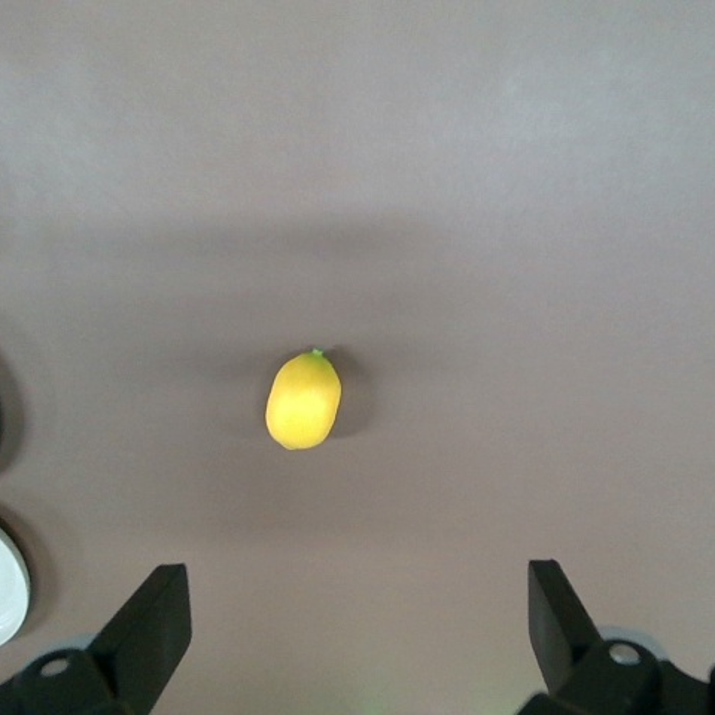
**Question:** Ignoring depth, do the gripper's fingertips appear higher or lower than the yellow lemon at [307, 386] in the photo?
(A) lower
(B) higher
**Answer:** (A)

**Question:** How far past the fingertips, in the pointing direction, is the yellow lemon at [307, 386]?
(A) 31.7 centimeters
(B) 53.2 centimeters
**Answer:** (A)

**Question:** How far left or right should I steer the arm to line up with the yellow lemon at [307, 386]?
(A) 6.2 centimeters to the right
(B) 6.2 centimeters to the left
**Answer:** (B)

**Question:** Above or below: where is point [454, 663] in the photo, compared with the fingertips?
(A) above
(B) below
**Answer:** (B)

